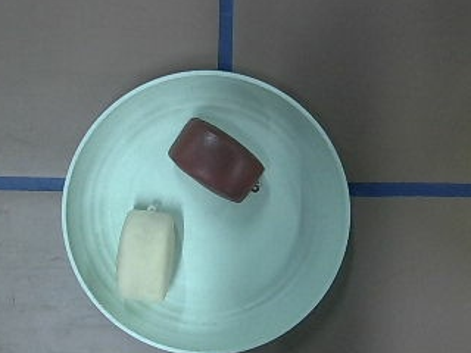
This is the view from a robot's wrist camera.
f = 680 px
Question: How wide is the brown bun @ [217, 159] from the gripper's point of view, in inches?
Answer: 1.4 in

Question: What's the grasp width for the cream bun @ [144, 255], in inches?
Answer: 1.5 in

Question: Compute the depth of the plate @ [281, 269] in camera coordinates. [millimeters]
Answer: 498 mm

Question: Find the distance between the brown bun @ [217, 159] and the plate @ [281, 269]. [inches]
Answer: 4.1 in

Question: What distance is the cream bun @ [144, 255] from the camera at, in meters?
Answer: 0.458 m

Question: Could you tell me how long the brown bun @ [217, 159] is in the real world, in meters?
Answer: 0.064 m

